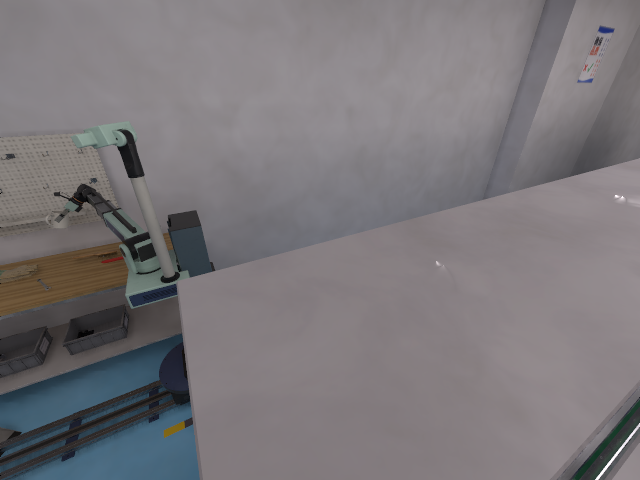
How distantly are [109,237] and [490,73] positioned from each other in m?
4.43

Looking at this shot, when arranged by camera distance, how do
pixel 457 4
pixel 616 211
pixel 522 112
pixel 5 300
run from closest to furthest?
pixel 616 211 < pixel 5 300 < pixel 457 4 < pixel 522 112

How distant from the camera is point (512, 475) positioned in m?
0.17

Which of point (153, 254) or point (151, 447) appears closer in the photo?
point (153, 254)

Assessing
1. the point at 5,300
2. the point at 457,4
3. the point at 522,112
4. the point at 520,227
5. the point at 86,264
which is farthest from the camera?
the point at 522,112

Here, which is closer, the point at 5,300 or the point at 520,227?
the point at 520,227

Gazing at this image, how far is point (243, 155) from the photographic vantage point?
2381 mm

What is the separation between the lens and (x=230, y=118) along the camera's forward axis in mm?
2206

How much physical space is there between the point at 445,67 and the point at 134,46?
292.1 centimetres

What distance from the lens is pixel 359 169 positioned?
9.961ft

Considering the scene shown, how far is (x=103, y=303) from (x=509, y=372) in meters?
2.99

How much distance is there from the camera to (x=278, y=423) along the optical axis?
0.637 feet

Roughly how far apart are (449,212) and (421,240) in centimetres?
14.1

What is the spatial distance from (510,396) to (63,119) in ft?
8.32

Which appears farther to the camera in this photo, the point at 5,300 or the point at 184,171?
the point at 184,171

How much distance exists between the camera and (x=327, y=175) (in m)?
2.87

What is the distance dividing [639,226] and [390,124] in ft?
9.17

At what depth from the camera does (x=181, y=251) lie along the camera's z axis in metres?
1.42

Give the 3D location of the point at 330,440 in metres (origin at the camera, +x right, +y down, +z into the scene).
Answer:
(0.007, 0.136, 0.185)

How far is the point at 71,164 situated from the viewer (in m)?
1.85

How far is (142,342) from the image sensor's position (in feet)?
6.78

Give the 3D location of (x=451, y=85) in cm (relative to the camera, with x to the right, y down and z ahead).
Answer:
(151.3, -177.7, 313.1)

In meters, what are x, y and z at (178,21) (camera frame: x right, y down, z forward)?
(-0.940, -1.451, 1.808)
